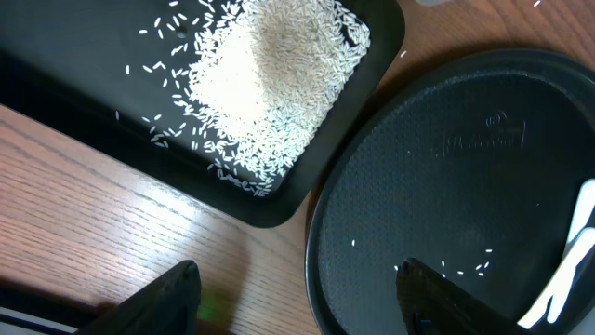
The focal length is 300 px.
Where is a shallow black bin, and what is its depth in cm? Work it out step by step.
Position in the image: (56, 84)
Opposite edges: (23, 113), (357, 113)
Apparent span = 357 - 23 = 334 px
True span ≈ 22.0 cm
Depth = focal length * true span / apparent span = 300 * 22.0 / 334 = 19.8 cm
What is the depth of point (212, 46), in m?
0.223
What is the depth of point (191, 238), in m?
0.263
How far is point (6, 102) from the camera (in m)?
0.179
